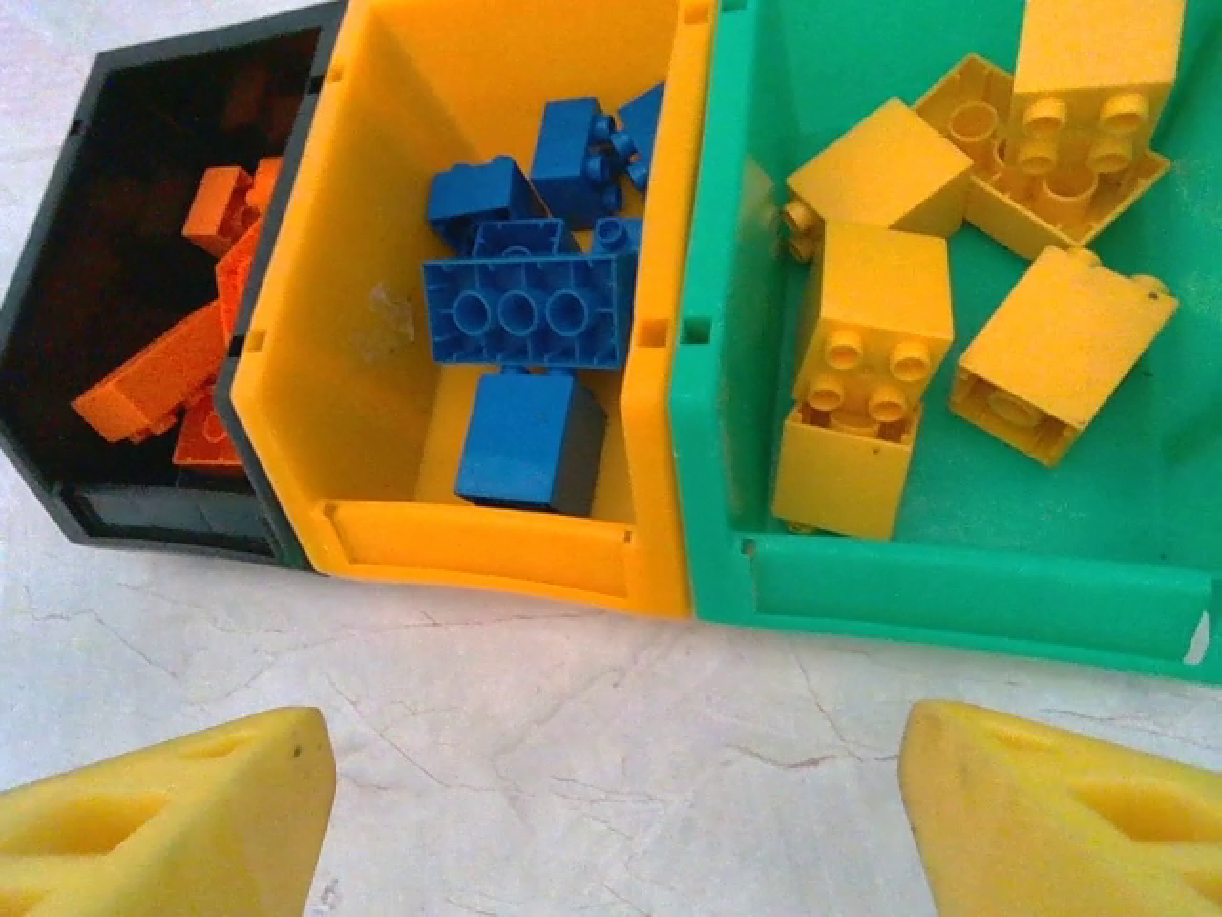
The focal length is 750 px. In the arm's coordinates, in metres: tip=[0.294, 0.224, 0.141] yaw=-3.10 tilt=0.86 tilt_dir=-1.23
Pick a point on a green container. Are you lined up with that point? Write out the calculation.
Green container: at (1083, 562)
Going straight down, the gripper lands at: (765, 739)
Offset right in the picture ≈ 0.074 m
Offset up in the picture ≈ 0.034 m
Picture right, in the arm's axes = (cos(yaw), sin(yaw)) = (cos(-3.10), sin(-3.10)) = (-0.999, -0.042)
Picture up, in the arm's axes = (-sin(yaw), cos(yaw)) = (0.042, -0.999)
Move = offset right · picture right + offset up · picture up = 0.074 · (-0.999, -0.042) + 0.034 · (0.042, -0.999) = (-0.072, -0.037) m
Target = tip + move = (0.294, 0.224) + (-0.072, -0.037) = (0.222, 0.187) m
Length of the move = √((-0.072)² + (-0.037)²) = 0.081 m
Lined up (within 0.02 m)? 0.081 ≥ 0.02, so no
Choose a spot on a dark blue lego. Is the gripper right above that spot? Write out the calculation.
Dark blue lego: at (531, 449)
Going straight down, the gripper lands at: (765, 739)
Offset right in the picture ≈ -0.055 m
Offset up in the picture ≈ 0.079 m
Picture right, in the arm's axes = (cos(yaw), sin(yaw)) = (cos(-3.10), sin(-3.10)) = (-0.999, -0.042)
Picture up, in the arm's axes = (-sin(yaw), cos(yaw)) = (0.042, -0.999)
Move = offset right · picture right + offset up · picture up = -0.055 · (-0.999, -0.042) + 0.079 · (0.042, -0.999) = (0.058, -0.077) m
Target = tip + move = (0.294, 0.224) + (0.058, -0.077) = (0.352, 0.147) m
Length of the move = √(0.058² + (-0.077)²) = 0.096 m
Lined up (within 0.02 m)? 0.096 ≥ 0.02, so no
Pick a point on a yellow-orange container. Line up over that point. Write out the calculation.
Yellow-orange container: at (354, 421)
Going straight down, the gripper lands at: (765, 739)
Offset right in the picture ≈ -0.111 m
Offset up in the picture ≈ 0.094 m
Picture right, in the arm's axes = (cos(yaw), sin(yaw)) = (cos(-3.10), sin(-3.10)) = (-0.999, -0.042)
Picture up, in the arm's axes = (-sin(yaw), cos(yaw)) = (0.042, -0.999)
Move = offset right · picture right + offset up · picture up = -0.111 · (-0.999, -0.042) + 0.094 · (0.042, -0.999) = (0.115, -0.089) m
Target = tip + move = (0.294, 0.224) + (0.115, -0.089) = (0.409, 0.135) m
Length of the move = √(0.115² + (-0.089)²) = 0.145 m
Lined up before the move (within 0.02 m)? 0.145 ≥ 0.02, so no
